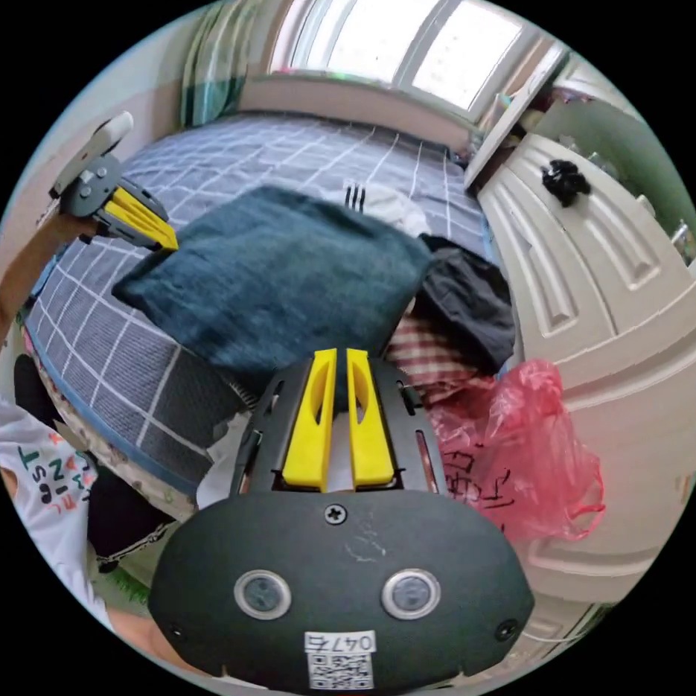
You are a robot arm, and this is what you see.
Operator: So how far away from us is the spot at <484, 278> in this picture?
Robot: 37.4 cm
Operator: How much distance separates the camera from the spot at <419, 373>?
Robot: 33.8 cm
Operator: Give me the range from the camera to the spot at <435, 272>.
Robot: 35.1 cm
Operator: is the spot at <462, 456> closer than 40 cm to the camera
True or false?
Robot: true
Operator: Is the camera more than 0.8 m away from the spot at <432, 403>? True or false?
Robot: false
